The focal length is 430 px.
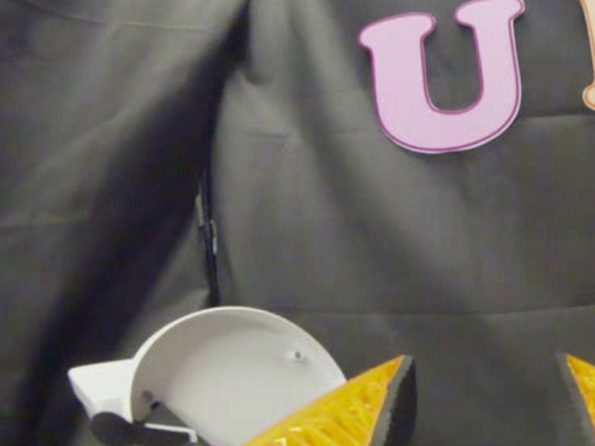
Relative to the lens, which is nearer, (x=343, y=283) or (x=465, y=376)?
(x=465, y=376)

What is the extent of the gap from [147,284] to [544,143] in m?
0.753

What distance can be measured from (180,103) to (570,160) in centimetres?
71.2

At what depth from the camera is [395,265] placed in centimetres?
72.8

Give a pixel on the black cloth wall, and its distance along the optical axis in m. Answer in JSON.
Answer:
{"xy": [562, 256], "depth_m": 0.582}

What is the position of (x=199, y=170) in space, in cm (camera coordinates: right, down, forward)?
(-20.8, -11.4, 87.8)

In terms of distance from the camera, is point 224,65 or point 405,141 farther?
point 224,65

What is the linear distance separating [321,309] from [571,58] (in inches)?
26.47

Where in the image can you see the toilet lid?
(234, 376)

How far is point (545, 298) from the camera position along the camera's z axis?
23.54 inches

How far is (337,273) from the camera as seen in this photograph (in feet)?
2.558

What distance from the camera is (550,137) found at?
1.906ft

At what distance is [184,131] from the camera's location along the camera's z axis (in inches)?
32.23

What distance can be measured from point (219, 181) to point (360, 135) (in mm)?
305

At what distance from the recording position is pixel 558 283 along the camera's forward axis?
58.7 cm

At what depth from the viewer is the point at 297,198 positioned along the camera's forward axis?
2.678 feet

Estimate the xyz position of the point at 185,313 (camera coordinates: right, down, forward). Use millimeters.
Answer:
(-230, 192, 807)

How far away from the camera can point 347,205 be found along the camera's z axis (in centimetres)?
77.3
